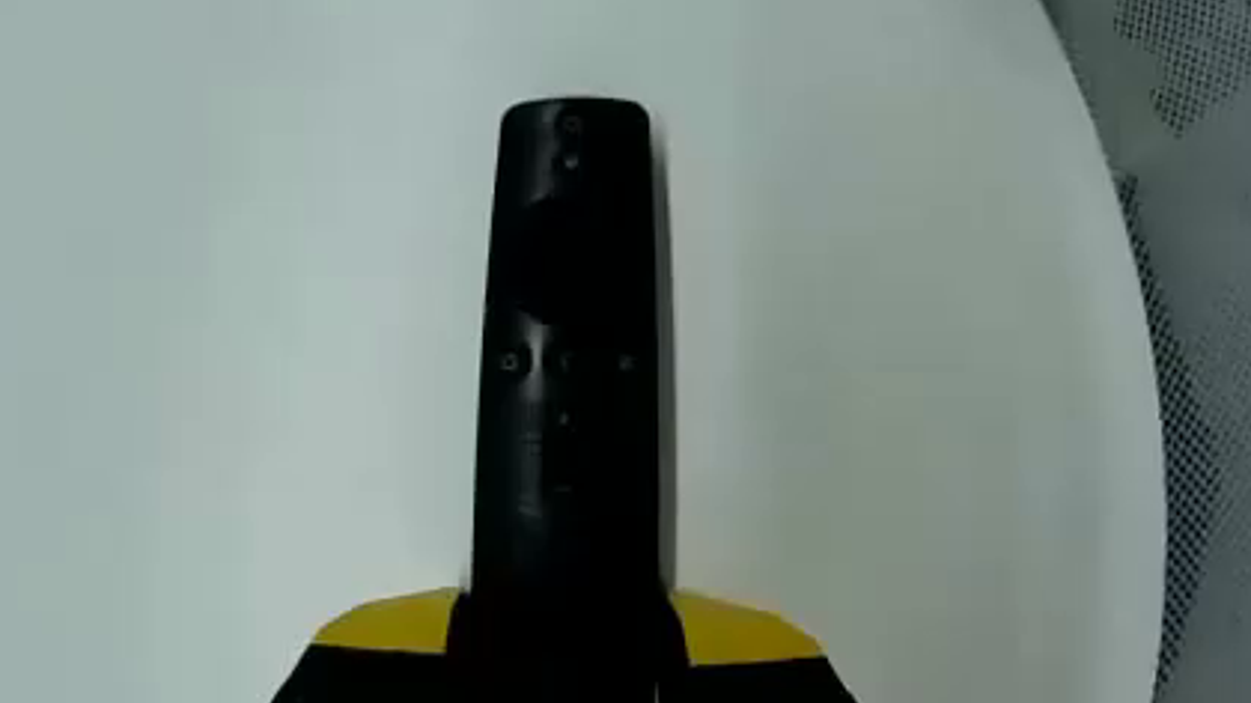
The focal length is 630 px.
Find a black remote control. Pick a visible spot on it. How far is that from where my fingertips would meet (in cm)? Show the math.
Where the fingertips would meet: at (561, 524), depth ~ 12.4 cm
Black remote control: at (564, 609), depth ~ 10.5 cm
Ahead = object depth - fingertip depth = 10.5 - 12.4 = -1.9 cm
Right of the fingertips ~ 0.1 cm
Down from the fingertips ~ 1.0 cm
Total distance = sqrt(ahead**2 + right**2 + down**2) = sqrt((-1.9)**2 + 0.1**2 + 1.0**2) = 2.1 cm
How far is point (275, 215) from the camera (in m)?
0.16
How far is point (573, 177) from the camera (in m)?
0.13
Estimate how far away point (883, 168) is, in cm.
16.2
